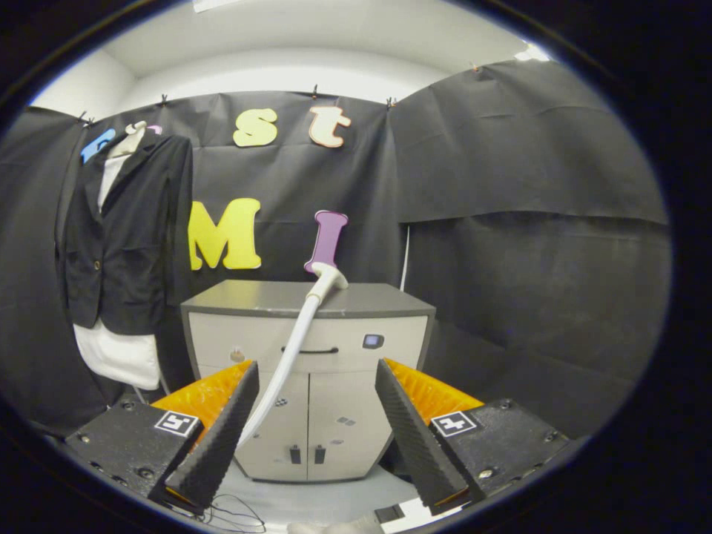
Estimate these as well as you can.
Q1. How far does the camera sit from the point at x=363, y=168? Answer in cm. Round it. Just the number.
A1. 97

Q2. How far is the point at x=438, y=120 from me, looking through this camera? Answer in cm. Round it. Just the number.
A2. 69

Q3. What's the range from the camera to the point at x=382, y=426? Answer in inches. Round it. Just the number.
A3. 21

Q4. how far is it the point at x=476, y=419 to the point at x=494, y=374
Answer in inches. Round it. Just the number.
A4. 28

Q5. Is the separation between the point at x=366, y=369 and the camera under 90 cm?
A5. yep

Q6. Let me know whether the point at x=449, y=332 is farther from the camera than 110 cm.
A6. nope

